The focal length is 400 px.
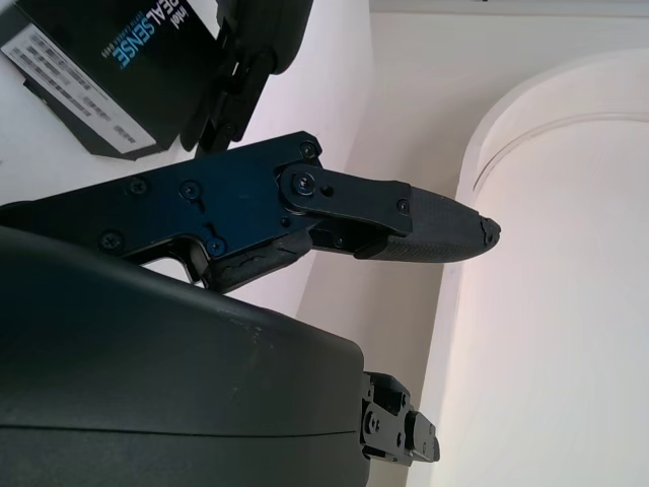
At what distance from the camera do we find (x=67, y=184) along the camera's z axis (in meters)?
0.240

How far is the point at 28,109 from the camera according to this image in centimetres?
21.5
